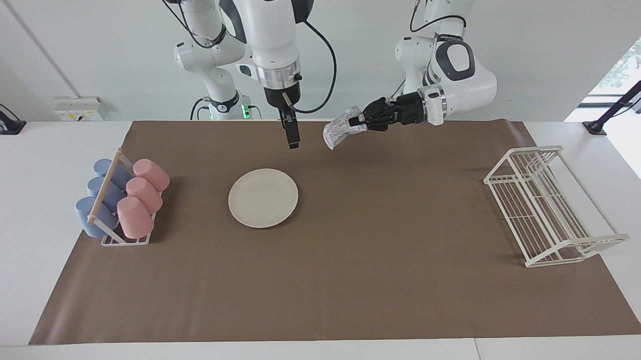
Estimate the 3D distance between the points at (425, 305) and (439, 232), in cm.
23.5
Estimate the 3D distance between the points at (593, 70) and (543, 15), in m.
0.593
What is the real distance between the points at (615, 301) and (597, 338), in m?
0.138
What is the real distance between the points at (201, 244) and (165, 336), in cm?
25.4
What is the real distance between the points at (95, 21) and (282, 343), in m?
1.714
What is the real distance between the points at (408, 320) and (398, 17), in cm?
140.7
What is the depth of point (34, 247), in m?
0.910
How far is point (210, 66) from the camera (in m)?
1.122
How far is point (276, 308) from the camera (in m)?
0.826
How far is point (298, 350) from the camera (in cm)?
76.8
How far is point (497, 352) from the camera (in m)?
0.774
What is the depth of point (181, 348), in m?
0.766
